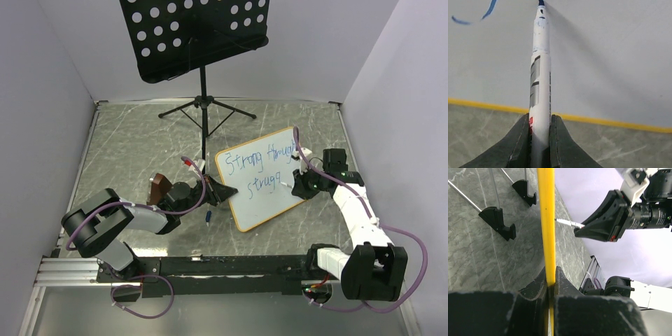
<question>Now determine: the spot at x=648, y=120 or the white marker located at x=540, y=72, which is farther from the camera?</question>
<answer>spot at x=648, y=120</answer>
<question>Would you say the spot at x=534, y=106 sits under 2.3 inches away from the camera? Return a boolean.</question>
<answer>false</answer>
<question>How much distance lies between the white marker located at x=540, y=72 and the spot at x=537, y=83, point to point in inches?</question>
<answer>0.2</answer>
<question>Which is nearer in depth, the spot at x=635, y=96 or the spot at x=499, y=123?</question>
<answer>spot at x=635, y=96</answer>
<question>Camera-wise, the spot at x=537, y=83 or the spot at x=648, y=10, which is closer?</question>
<answer>spot at x=537, y=83</answer>
<question>Could you estimate how far the spot at x=564, y=5 is from the camera in inches?</question>
<answer>6.0</answer>
